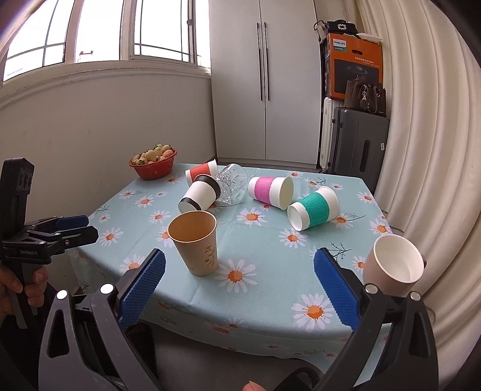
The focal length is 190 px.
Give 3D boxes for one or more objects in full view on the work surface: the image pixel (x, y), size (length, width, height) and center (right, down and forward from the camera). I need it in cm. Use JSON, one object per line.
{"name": "brown paper cup", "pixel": [193, 233], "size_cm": [7.0, 6.8, 8.7], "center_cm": [-6.5, 7.8, 27.3]}

